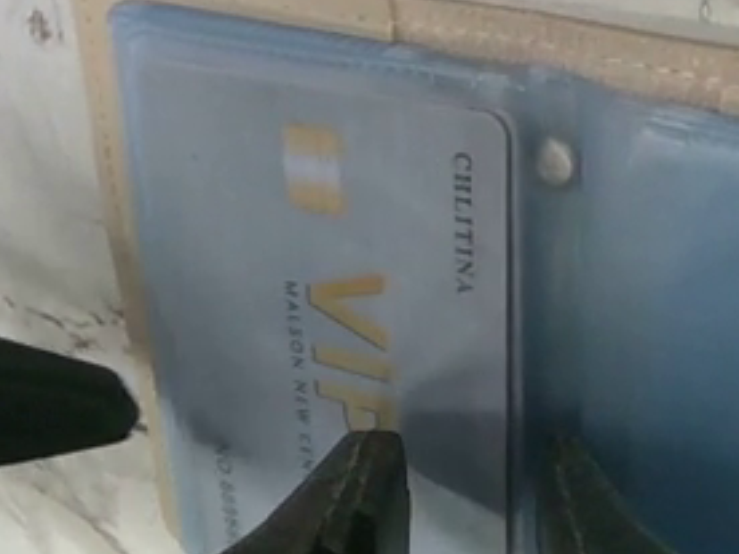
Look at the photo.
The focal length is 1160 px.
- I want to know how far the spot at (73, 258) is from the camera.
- Close to 21.0 cm.
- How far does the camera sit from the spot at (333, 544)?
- Close to 10.4 cm.
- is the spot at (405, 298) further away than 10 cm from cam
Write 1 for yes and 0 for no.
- 1
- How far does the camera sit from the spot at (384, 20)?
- Roughly 14.3 cm.
